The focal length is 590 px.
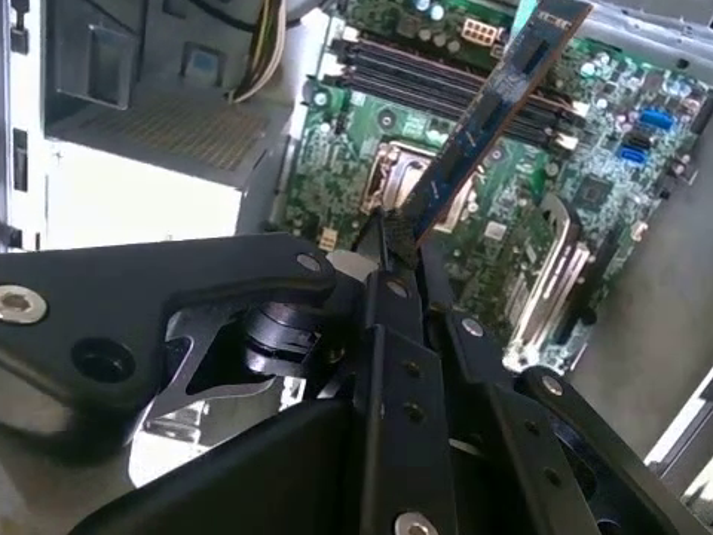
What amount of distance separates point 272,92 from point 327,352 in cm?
30.1

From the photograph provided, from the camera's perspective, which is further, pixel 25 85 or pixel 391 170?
pixel 391 170

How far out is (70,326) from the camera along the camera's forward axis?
0.231ft

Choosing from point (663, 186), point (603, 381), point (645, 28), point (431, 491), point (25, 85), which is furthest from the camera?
point (603, 381)

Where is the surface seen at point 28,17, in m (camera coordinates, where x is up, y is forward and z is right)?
(0.089, 0.214, -0.117)

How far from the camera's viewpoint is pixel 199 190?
0.826 ft

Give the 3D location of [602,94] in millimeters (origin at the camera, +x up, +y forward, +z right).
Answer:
(108, 360, 154)

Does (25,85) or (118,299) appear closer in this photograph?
(118,299)

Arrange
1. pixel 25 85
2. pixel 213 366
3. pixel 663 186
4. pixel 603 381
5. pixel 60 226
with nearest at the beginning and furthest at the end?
pixel 213 366 → pixel 25 85 → pixel 60 226 → pixel 663 186 → pixel 603 381

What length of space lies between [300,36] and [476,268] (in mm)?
196

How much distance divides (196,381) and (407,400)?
3.8 centimetres

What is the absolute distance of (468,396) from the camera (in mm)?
99

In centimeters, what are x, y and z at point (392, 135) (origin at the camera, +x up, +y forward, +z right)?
(8.5, 38.1, 2.4)

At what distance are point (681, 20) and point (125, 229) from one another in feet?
0.84

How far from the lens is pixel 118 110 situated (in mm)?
291

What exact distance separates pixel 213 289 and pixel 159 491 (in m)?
0.03

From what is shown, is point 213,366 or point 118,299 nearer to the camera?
point 118,299

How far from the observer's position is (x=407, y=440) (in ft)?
0.25

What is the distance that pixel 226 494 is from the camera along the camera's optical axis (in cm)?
6.5

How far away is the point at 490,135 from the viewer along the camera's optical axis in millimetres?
146

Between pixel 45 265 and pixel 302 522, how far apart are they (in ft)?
0.15

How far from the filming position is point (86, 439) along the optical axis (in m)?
0.07

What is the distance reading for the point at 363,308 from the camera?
0.362ft
